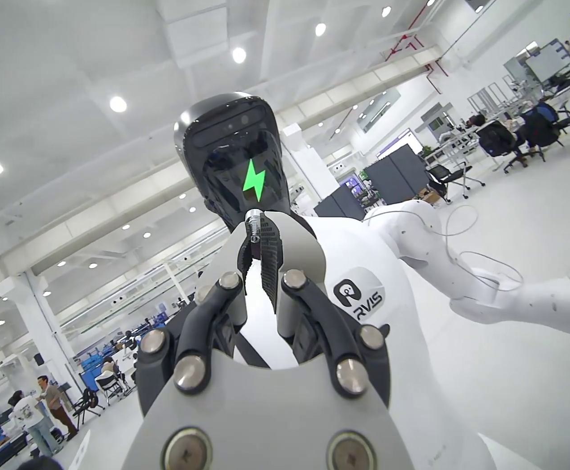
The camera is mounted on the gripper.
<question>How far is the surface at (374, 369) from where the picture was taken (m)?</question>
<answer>0.066m.</answer>
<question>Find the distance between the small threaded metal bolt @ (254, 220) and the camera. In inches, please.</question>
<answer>5.0in.</answer>
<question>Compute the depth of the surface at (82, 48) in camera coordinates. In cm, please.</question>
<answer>224.2cm.</answer>
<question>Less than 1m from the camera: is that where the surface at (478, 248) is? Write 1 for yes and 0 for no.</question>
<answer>0</answer>
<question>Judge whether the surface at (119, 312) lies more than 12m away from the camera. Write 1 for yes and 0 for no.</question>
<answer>0</answer>
